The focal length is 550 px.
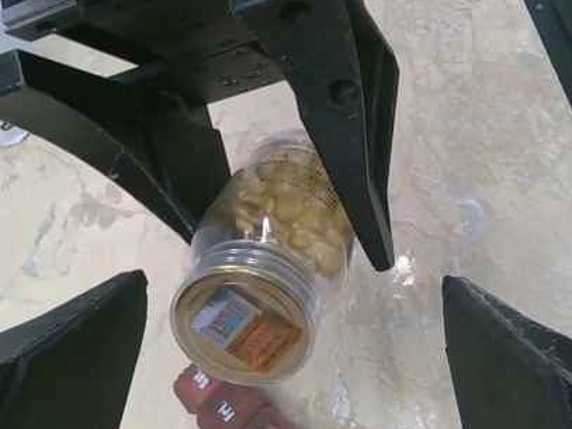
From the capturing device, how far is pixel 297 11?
12.2cm

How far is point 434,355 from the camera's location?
12.35 inches

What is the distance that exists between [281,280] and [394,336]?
20.9cm

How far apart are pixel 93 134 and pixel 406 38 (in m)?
0.33

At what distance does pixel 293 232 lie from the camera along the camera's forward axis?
0.16 m

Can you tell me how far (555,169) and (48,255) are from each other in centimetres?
41.2

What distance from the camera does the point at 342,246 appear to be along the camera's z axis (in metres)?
0.17

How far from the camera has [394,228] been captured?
0.36 meters

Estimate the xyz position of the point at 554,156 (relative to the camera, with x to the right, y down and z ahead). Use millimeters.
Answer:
(171, -37, 336)

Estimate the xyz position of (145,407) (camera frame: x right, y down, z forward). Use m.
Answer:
(-0.095, 0.130, 0.380)

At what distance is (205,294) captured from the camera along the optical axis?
0.14 metres

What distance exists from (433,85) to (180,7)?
29.8 cm

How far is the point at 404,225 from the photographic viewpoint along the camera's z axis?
35.9 centimetres

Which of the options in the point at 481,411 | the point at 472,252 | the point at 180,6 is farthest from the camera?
the point at 472,252

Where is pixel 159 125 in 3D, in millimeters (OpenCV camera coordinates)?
(-42, -30, 186)

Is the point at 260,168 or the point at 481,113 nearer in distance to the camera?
the point at 260,168

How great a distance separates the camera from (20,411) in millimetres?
89

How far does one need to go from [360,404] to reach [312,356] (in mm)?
43

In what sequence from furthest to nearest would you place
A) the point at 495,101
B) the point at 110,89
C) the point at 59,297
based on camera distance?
the point at 59,297 → the point at 495,101 → the point at 110,89

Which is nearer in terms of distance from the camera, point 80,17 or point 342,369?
point 80,17

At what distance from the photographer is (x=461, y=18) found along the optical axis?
0.42m

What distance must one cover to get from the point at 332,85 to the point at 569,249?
0.23m
